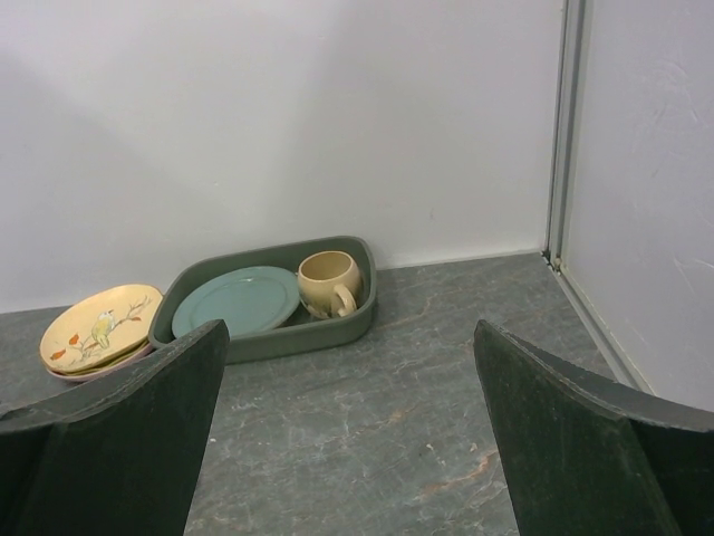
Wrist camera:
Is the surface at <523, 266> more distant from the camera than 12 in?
Yes
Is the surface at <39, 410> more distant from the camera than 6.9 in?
No
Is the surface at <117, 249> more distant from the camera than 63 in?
No
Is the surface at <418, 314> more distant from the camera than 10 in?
Yes
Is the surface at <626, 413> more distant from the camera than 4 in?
No
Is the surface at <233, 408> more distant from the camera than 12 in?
Yes
